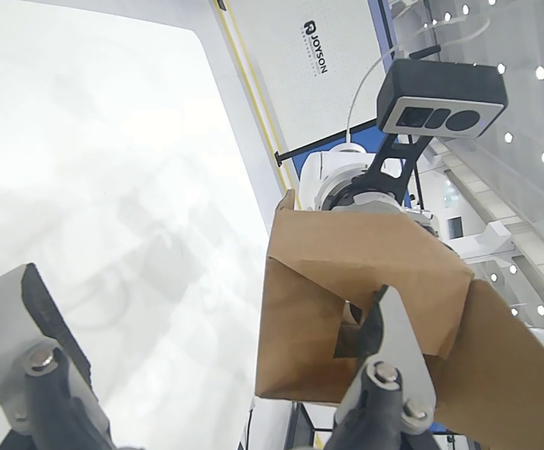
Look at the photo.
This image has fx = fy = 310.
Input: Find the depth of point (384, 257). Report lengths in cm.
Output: around 13.0 cm
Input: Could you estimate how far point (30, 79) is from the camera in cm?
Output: around 24.9 cm
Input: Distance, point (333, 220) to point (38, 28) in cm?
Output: around 32.4 cm
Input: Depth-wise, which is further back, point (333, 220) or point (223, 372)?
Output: point (223, 372)
